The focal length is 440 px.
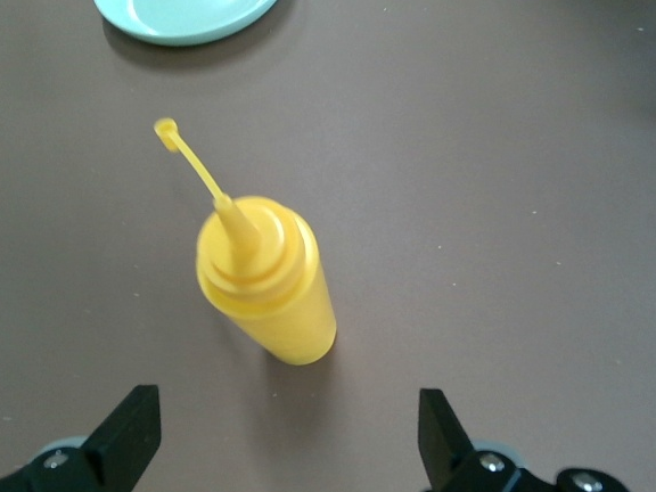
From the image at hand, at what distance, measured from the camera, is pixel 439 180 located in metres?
0.334

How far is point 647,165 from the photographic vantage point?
1.067 ft

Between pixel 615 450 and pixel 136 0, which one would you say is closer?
pixel 615 450

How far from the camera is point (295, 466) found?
0.875 feet

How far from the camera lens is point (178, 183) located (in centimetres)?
35.2

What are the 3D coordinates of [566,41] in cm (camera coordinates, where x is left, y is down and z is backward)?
(-20.6, -17.7, -37.6)

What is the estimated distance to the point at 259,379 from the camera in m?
0.288

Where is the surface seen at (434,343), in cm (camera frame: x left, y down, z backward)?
(-6.9, 6.3, -28.8)

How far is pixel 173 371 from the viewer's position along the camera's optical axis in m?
0.294

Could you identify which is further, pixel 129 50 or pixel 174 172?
pixel 129 50

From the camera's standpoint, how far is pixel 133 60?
0.409 meters

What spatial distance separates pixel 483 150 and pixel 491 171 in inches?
0.75

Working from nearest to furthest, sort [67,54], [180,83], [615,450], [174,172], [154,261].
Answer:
[615,450] → [154,261] → [174,172] → [180,83] → [67,54]

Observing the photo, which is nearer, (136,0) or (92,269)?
(92,269)

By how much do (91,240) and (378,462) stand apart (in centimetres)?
26.2

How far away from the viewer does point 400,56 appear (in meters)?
0.385

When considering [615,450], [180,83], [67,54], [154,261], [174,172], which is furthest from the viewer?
[67,54]

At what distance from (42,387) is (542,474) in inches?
12.70

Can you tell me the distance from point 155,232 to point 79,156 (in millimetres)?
110

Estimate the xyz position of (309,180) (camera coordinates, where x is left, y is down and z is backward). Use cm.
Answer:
(1.5, -5.1, -34.3)

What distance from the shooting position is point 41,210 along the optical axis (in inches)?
13.88

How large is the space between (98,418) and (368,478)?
0.583ft

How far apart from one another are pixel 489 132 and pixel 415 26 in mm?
130
